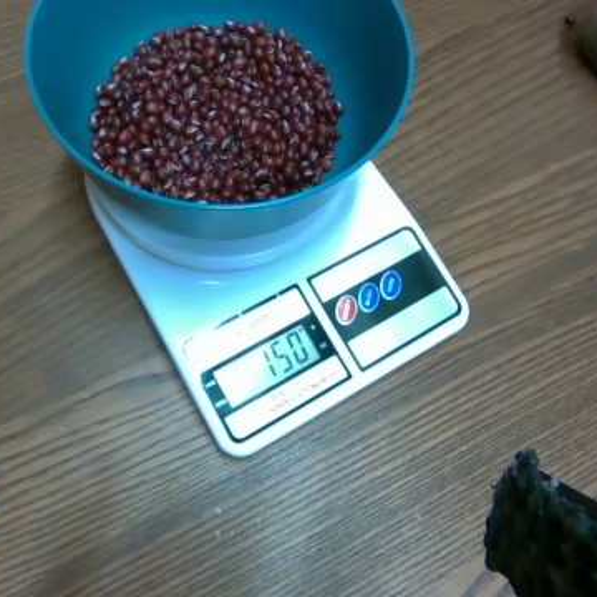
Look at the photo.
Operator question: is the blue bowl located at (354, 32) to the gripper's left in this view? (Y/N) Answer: N.
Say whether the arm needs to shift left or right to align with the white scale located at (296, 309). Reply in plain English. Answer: Right, no doubt.
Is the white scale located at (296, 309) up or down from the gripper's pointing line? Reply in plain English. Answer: It's down.
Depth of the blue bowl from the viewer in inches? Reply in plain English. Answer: About 10.5 in.
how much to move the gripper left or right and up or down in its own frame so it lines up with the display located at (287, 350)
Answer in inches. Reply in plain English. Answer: The gripper should go 0.8 in to the right and 2.7 in down.
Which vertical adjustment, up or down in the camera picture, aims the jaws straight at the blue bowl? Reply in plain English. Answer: Move up in the image.
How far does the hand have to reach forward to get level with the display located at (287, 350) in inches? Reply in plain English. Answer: Looks like 6.3 in.
